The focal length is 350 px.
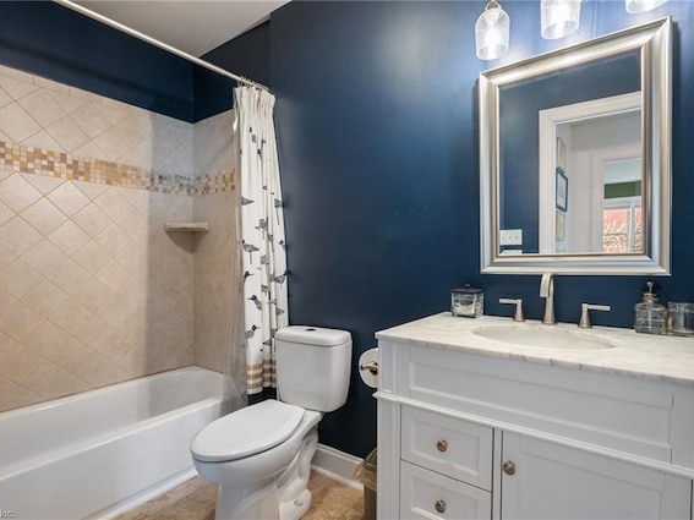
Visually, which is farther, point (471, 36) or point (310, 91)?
point (310, 91)

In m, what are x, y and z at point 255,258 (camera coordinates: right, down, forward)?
(-0.50, -0.01, 1.96)

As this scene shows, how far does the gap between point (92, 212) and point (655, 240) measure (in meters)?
2.80

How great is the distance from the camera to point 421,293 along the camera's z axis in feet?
5.25

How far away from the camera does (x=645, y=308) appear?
1.09 metres

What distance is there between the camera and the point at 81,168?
2.18m

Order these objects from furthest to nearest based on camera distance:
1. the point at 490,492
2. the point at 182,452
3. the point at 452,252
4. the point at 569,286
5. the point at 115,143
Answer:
the point at 115,143, the point at 182,452, the point at 452,252, the point at 569,286, the point at 490,492

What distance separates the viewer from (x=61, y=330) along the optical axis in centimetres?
210

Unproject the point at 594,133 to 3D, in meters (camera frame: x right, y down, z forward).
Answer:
(0.89, -0.46, 1.23)

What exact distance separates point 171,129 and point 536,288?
8.56 feet

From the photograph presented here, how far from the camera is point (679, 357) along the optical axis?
2.81ft

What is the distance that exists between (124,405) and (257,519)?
4.49 ft

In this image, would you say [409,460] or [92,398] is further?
[92,398]

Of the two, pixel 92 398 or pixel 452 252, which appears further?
pixel 92 398

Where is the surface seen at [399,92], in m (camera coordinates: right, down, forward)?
(0.25, -0.80, 1.66)

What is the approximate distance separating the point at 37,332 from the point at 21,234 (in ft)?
1.77

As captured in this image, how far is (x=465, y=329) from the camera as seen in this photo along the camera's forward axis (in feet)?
4.02

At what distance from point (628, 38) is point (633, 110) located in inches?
9.3

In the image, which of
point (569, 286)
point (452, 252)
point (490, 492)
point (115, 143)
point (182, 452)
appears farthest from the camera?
point (115, 143)

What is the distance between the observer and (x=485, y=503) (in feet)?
3.31

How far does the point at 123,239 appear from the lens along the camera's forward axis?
2.35 metres

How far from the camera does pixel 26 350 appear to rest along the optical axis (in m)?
1.98

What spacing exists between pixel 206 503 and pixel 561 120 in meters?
2.29
